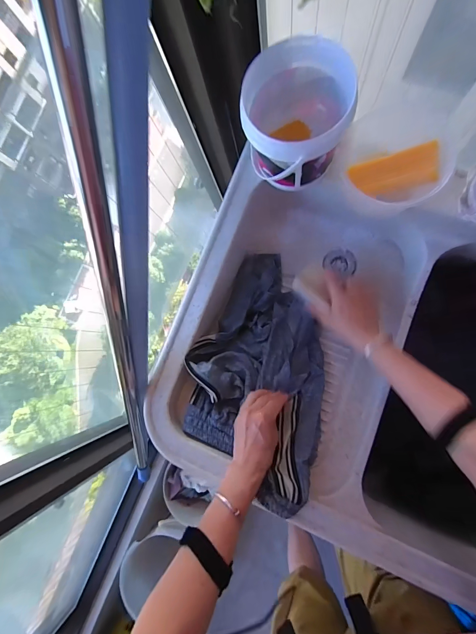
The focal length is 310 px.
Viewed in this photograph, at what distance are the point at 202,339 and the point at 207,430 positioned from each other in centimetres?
15.1

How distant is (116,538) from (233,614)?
0.49 metres

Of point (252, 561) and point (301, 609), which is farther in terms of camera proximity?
point (252, 561)

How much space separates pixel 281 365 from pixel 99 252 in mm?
352

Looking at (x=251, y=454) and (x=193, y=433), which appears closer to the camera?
(x=251, y=454)

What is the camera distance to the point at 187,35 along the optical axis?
1.228 ft

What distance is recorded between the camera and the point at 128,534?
1.01m

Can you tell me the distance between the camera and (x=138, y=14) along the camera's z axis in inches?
7.21

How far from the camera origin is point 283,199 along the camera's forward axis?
1.903ft

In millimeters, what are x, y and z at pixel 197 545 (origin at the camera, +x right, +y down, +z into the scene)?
(-49, 271, 363)

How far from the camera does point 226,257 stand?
1.745ft

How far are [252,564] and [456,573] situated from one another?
97.5cm

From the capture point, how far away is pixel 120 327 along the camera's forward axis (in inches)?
14.80

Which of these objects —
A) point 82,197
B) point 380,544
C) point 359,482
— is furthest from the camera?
point 359,482

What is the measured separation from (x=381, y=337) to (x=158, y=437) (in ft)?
1.25

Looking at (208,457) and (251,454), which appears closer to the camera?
(251,454)

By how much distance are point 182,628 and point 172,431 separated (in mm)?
239

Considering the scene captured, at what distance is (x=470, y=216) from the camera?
45.7 centimetres

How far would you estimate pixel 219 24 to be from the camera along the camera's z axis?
388 millimetres

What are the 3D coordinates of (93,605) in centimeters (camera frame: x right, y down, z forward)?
(-46.3, 92.2, 97.9)

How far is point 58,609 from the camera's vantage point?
92.1 cm

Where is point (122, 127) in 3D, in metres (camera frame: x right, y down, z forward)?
(-0.085, -0.139, 0.225)

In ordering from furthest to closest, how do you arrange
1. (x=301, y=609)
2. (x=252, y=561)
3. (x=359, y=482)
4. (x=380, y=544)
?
(x=252, y=561) → (x=301, y=609) → (x=359, y=482) → (x=380, y=544)
